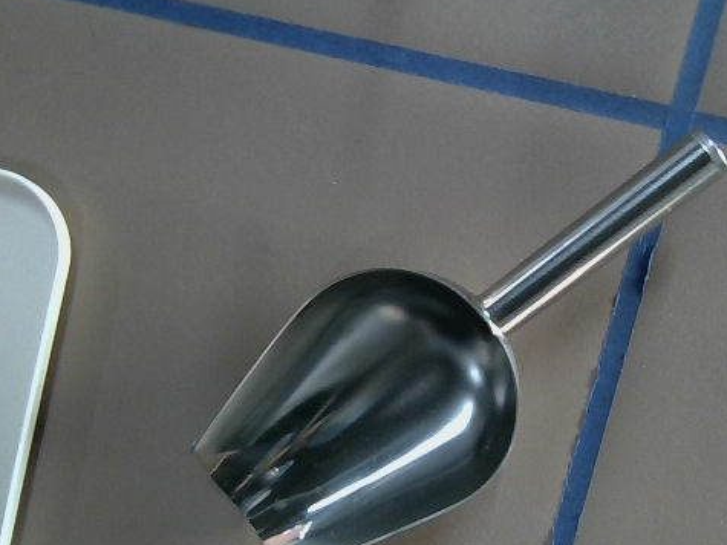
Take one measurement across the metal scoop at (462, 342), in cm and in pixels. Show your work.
Real size ≈ 24.0 cm
Endpoints: (241, 510), (718, 149)
Size in pixels = √((718 − 241)² + (510 − 149)²) = 598 px
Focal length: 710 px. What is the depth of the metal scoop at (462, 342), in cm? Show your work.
Depth = focal length × real size ÷ size in pixels = 710 × 24.0 ÷ 598 = 28.5 cm
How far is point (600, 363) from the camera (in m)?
0.30
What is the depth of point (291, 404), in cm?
29.1
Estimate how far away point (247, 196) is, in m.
0.31
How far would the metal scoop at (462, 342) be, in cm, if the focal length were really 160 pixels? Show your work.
Depth = focal length × real size ÷ size in pixels = 160 × 24.0 ÷ 598 = 6.4 cm
